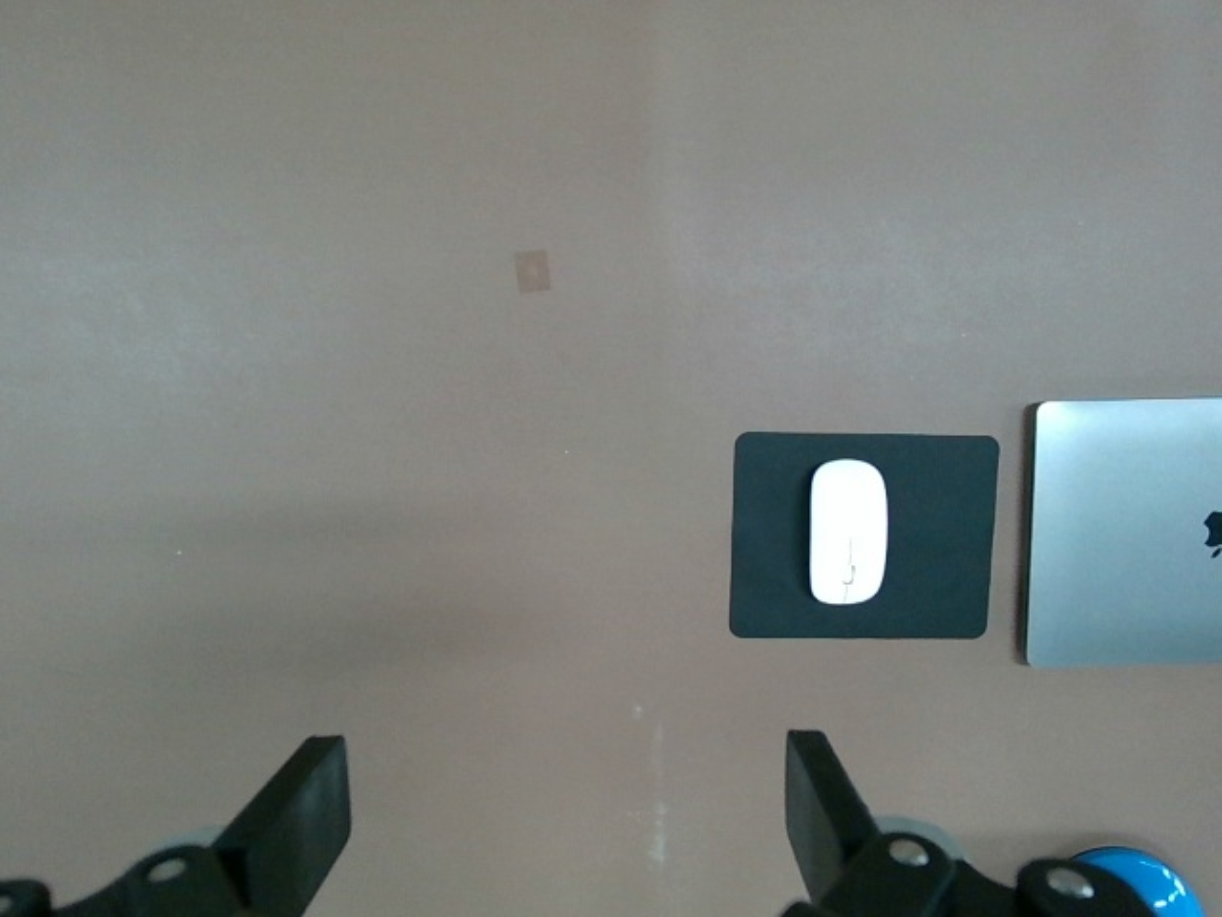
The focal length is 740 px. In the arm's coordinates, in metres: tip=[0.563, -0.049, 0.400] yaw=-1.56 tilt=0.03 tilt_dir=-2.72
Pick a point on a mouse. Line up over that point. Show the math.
Mouse: at (846, 486)
Going straight down, the gripper lands at: (596, 485)
Error right in the picture ~ 0.191 m
Error up in the picture ~ -0.005 m
Picture right, in the arm's axes = (cos(yaw), sin(yaw)) = (cos(-1.56), sin(-1.56)) = (0.011, -1.000)
Picture up, in the arm's axes = (-sin(yaw), cos(yaw)) = (1.000, 0.011)
Move = error right * picture right + error up * picture up = 0.191 * (0.011, -1.000) + (-0.005) * (1.000, 0.011) = (-0.003, -0.191) m
Target = tip + move = (0.563, -0.049) + (-0.003, -0.191) = (0.560, -0.240) m
Distance to move = sqrt((-0.003)**2 + (-0.191)**2) = 0.191 m
Lined up before moving (within 0.02 m)? 0.191 >= 0.02, so no
